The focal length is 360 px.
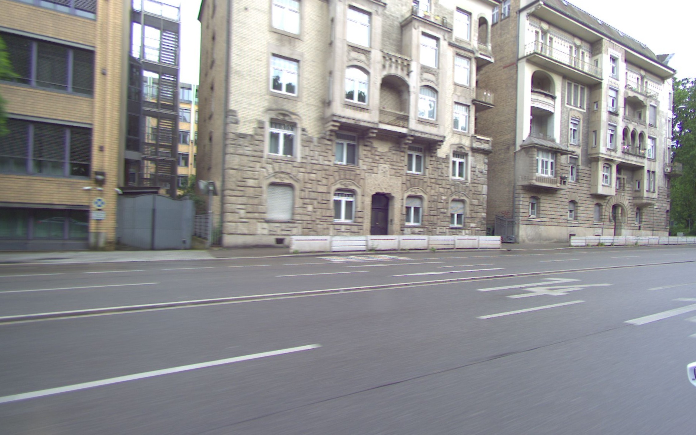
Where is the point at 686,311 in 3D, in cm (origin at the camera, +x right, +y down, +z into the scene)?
(582, 156, 621)

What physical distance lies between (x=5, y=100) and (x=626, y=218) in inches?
1940

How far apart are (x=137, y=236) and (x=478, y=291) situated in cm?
2204

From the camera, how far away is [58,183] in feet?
62.6

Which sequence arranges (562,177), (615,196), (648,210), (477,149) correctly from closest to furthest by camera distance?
(477,149), (562,177), (615,196), (648,210)

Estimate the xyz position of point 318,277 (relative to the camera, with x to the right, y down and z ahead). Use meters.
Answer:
(-0.76, 1.48, 9.37)

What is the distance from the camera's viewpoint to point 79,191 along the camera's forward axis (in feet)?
64.1

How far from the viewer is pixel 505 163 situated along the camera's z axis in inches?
1214

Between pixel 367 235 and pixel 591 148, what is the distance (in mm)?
27027

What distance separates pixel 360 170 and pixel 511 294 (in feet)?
50.9

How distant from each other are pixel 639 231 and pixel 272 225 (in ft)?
136

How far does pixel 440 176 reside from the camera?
25.6m

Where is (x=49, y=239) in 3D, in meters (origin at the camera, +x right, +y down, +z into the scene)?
(-15.63, 1.10, 19.23)

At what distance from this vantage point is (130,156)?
3036 cm

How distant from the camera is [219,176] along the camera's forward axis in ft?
66.3

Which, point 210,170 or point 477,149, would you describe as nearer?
point 210,170

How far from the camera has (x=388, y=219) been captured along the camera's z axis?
944 inches

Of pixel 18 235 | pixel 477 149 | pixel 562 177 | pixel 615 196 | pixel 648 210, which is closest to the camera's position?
pixel 18 235

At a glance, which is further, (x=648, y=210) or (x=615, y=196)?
(x=648, y=210)

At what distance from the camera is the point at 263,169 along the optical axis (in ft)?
63.8

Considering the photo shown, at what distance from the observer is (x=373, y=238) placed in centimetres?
1970

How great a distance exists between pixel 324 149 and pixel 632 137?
34.5m
